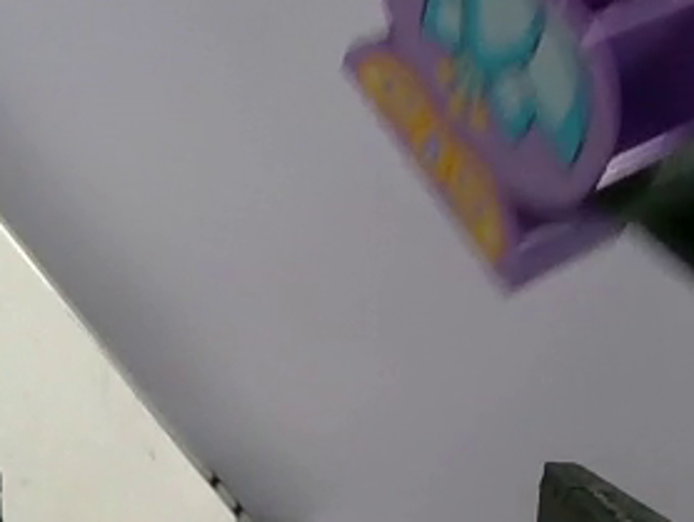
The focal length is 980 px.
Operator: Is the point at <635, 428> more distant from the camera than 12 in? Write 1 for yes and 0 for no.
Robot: 1
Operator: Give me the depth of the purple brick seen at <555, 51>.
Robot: 16.4 cm
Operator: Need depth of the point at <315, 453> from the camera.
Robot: 76.6 cm
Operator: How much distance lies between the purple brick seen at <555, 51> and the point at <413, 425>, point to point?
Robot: 60.0 cm
